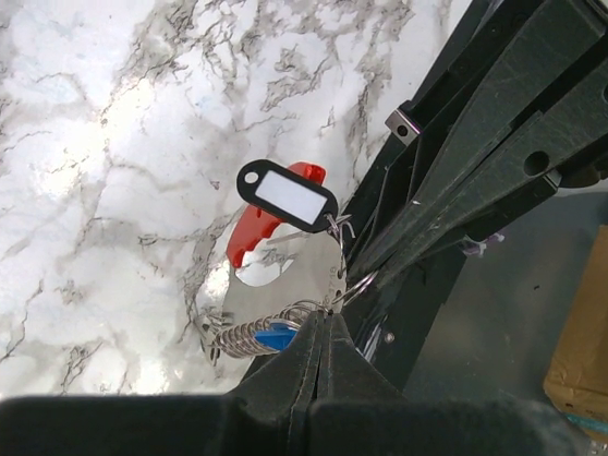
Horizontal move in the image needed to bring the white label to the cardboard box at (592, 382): right.
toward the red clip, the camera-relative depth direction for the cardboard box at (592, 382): closer
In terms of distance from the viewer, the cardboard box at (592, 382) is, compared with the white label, farther.
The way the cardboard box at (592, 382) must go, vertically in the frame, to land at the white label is up.
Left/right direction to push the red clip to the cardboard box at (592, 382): right.
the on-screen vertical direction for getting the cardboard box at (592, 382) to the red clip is up
